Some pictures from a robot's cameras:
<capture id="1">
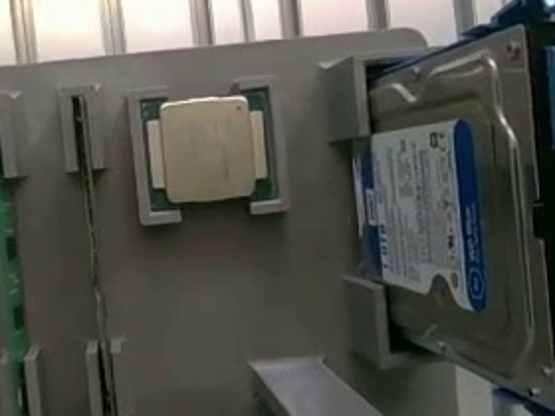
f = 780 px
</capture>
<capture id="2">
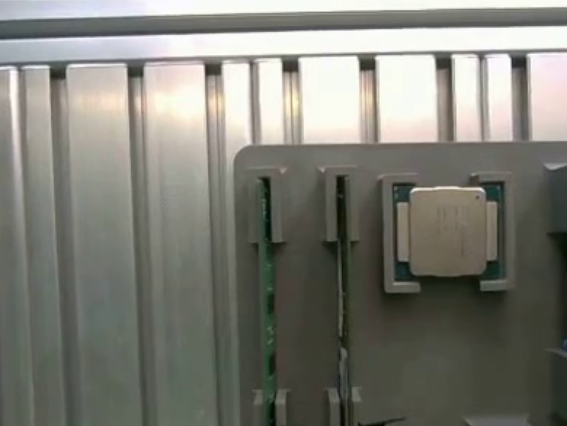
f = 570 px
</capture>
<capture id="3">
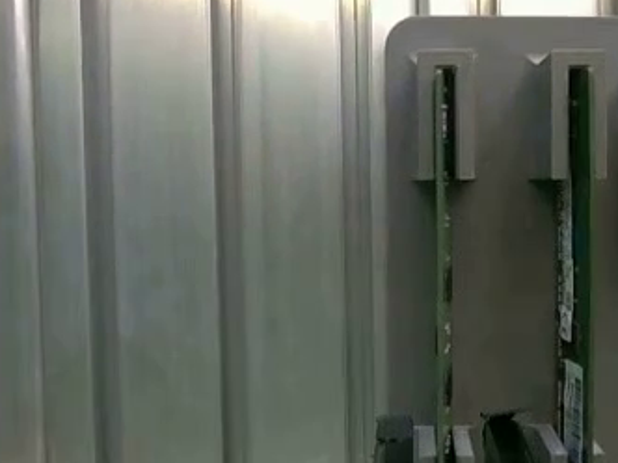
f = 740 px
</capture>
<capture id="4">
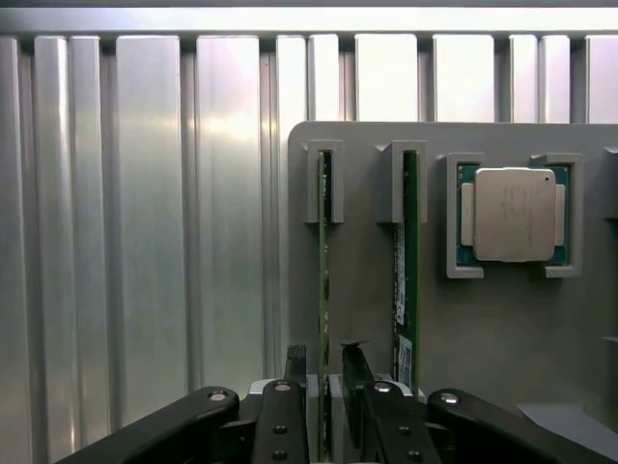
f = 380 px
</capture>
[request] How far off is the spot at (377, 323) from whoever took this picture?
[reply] ~18.6 cm
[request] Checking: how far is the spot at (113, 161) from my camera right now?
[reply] ~18.9 cm
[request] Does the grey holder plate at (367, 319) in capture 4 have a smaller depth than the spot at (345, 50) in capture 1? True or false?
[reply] True
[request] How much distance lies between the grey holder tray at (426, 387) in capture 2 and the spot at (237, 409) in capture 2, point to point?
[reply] ~9.8 cm
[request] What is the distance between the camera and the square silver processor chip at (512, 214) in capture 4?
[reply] ~17.3 cm
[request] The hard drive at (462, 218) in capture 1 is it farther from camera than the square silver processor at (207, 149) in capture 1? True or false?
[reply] False
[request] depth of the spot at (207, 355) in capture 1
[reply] ~34.7 cm
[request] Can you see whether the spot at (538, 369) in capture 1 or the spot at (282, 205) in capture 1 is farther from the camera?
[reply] The spot at (282, 205) in capture 1
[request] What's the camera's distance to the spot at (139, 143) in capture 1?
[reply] ~32.7 cm
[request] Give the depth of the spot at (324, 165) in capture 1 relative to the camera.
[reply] ~35.6 cm
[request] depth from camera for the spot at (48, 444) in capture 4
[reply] ~19.1 cm
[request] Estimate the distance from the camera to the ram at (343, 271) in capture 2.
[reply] ~27.3 cm
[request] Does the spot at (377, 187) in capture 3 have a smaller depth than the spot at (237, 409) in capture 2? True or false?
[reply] True
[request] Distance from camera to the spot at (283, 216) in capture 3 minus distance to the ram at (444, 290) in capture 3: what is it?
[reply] ~3.1 cm
